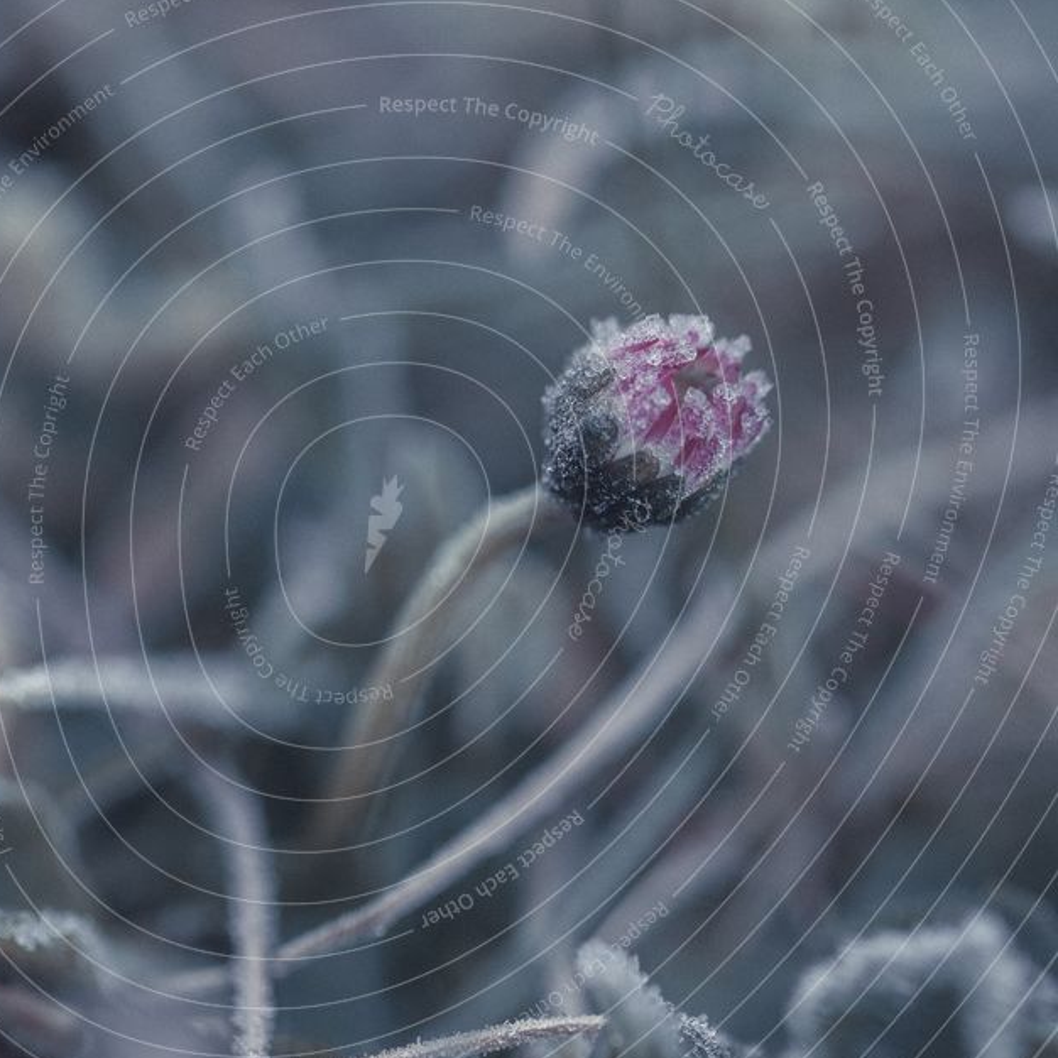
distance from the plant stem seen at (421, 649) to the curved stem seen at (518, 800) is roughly 1 cm
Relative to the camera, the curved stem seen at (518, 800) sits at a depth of 9 cm.
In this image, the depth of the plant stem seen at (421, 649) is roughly 9 cm.
